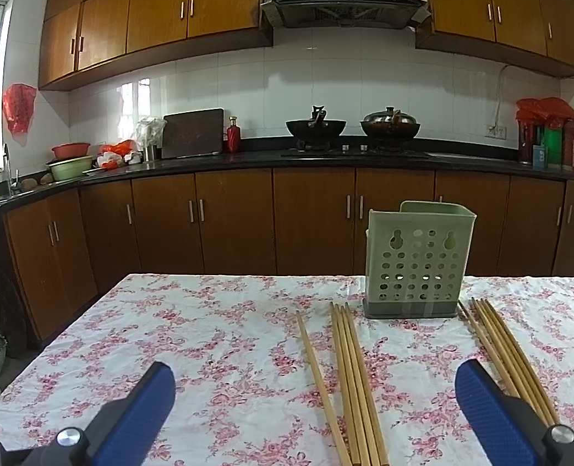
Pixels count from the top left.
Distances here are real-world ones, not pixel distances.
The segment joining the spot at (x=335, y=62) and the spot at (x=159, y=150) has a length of 1.24 m.
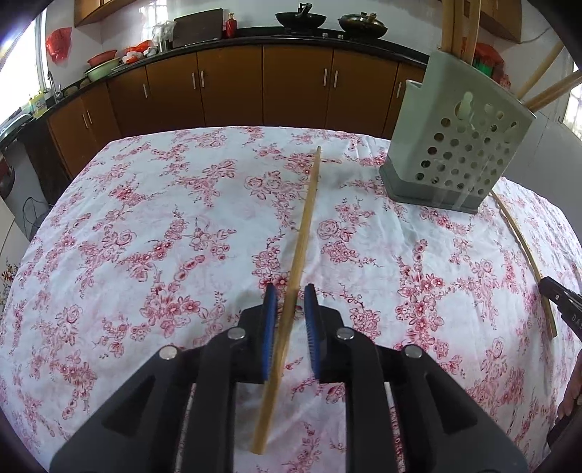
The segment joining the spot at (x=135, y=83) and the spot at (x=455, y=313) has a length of 1.74 m.
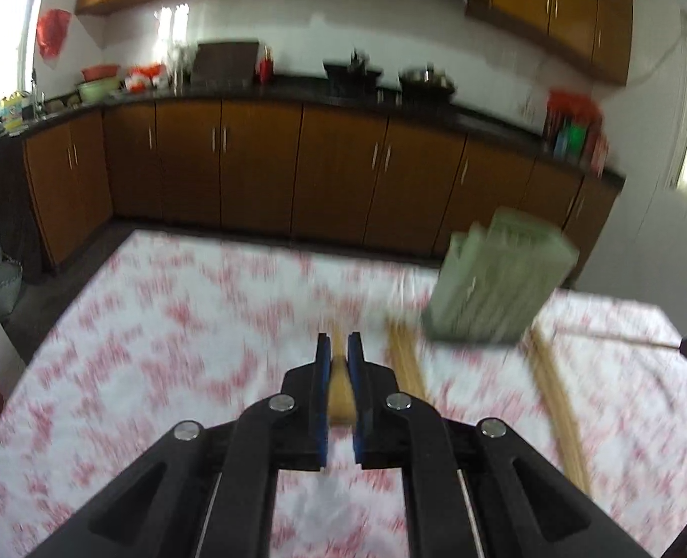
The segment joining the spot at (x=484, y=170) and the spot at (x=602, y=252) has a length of 1.07 m.
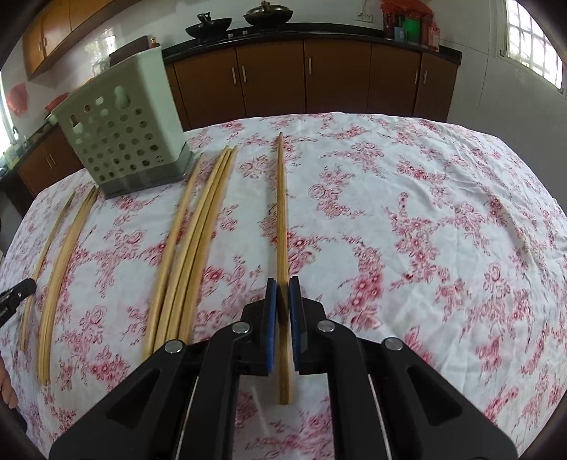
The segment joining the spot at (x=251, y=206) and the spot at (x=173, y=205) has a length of 0.08 m.
